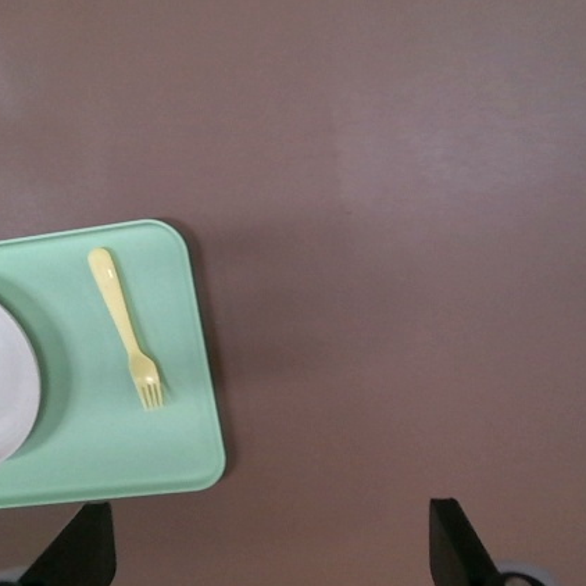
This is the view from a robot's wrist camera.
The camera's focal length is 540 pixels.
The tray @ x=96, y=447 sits 0.43 meters from the gripper's fingertips.
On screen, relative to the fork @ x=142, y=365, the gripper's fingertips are lower.
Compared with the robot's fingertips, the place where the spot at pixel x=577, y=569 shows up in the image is lower.
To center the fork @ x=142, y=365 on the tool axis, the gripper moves 0.14 meters left and 0.03 meters down.
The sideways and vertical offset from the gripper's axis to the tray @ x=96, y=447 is 0.20 meters left and 0.12 meters down.
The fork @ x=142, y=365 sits 0.38 meters from the gripper's fingertips.
